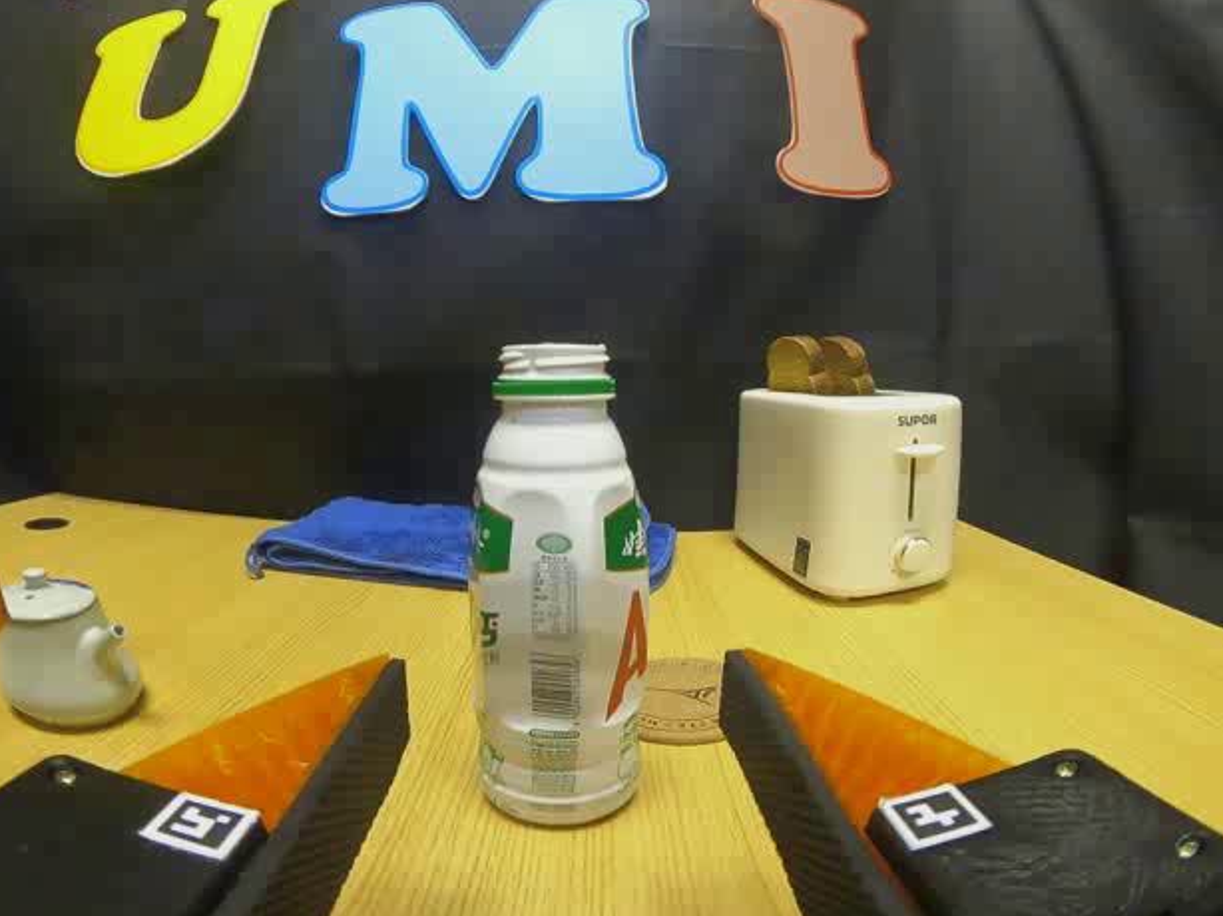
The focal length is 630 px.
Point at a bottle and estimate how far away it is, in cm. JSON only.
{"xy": [558, 596], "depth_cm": 17.2}
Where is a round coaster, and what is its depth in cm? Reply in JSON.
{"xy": [684, 697], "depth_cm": 28.2}
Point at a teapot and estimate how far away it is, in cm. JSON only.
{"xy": [64, 650], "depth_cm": 18.7}
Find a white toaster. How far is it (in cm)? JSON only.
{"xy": [851, 488], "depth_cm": 38.9}
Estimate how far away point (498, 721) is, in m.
0.183
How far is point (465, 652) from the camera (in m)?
0.346
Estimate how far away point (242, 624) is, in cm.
35.8
